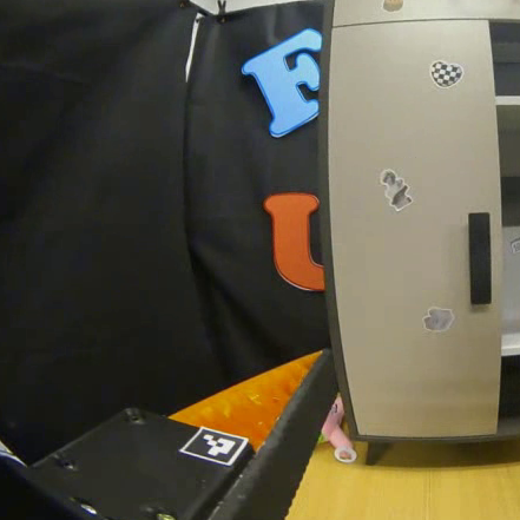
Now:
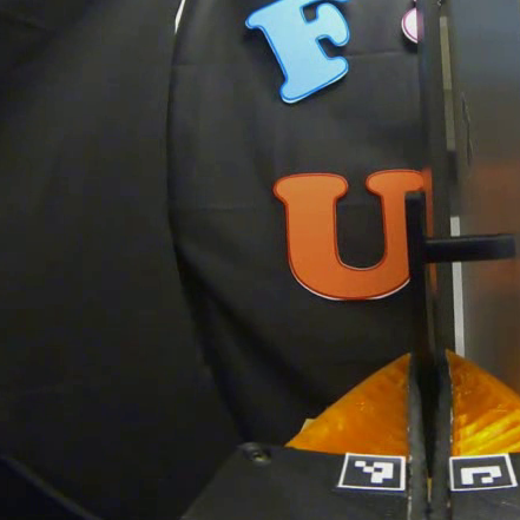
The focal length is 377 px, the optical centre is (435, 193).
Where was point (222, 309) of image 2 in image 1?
[225, 292]
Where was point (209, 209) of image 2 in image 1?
[217, 217]
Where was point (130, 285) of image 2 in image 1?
[156, 272]
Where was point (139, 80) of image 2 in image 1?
[162, 120]
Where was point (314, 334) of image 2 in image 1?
[292, 314]
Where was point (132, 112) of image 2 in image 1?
[158, 145]
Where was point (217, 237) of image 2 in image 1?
[223, 238]
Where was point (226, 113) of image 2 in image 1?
[229, 145]
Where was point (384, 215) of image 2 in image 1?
hidden
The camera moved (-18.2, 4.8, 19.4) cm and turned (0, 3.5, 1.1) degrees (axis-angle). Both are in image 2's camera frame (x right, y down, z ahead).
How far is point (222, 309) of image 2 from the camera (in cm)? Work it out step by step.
Match in image 1: (225, 292)
Lens distortion: too large to triangulate
Estimated depth ≈ 64.8 cm
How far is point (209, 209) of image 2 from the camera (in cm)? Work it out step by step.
Match in image 1: (217, 217)
Lens distortion: too large to triangulate
Estimated depth ≈ 64.8 cm
